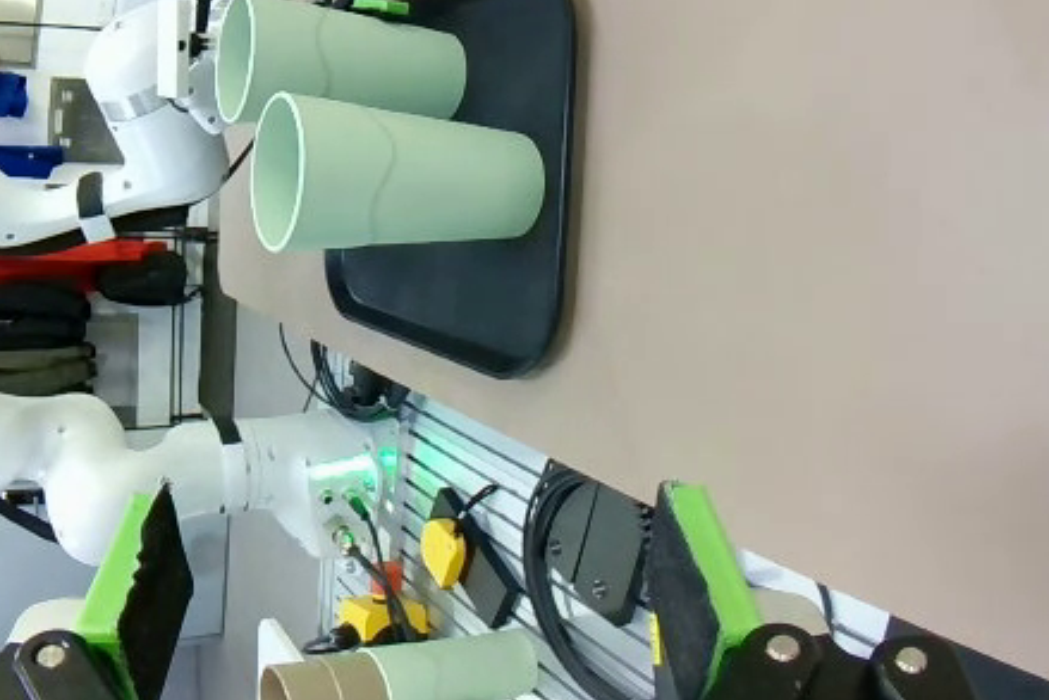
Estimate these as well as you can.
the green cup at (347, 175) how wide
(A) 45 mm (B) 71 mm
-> (B)
